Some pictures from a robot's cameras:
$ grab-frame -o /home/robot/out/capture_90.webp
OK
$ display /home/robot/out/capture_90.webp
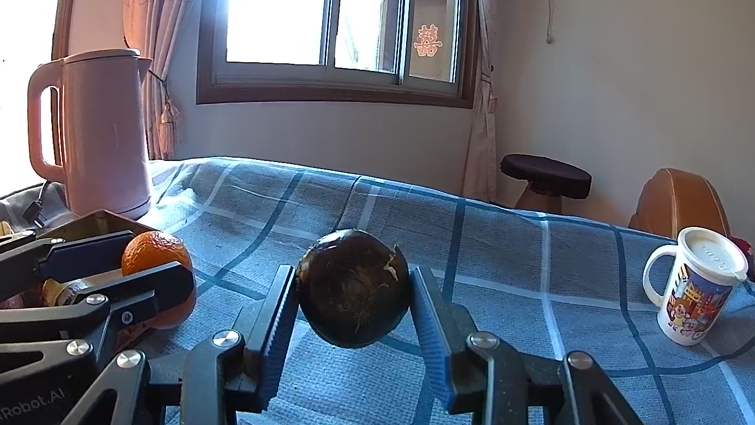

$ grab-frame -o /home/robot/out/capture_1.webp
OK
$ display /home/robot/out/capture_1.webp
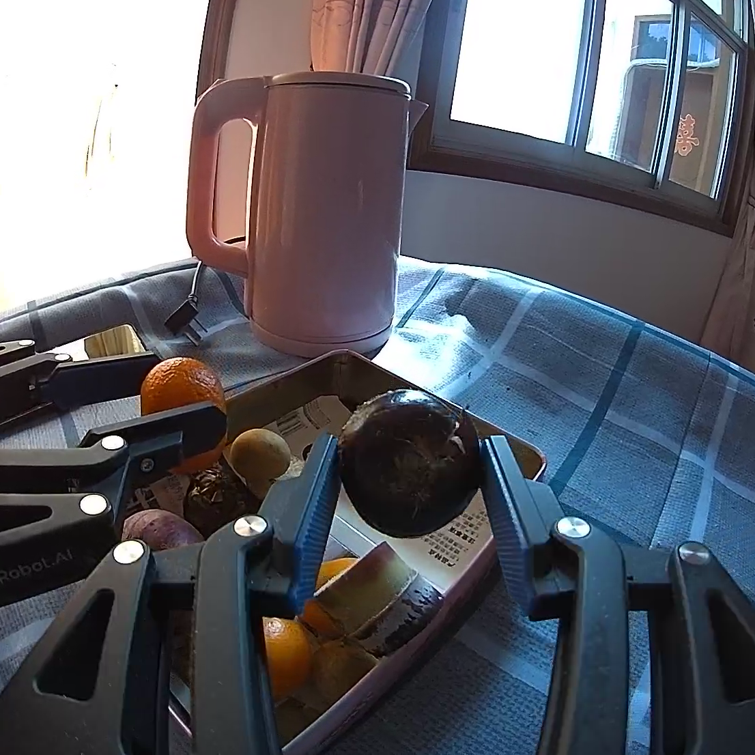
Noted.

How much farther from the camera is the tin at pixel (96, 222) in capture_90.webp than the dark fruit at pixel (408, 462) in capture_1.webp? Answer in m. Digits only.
0.181
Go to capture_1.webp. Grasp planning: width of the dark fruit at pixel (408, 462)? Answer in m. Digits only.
0.040
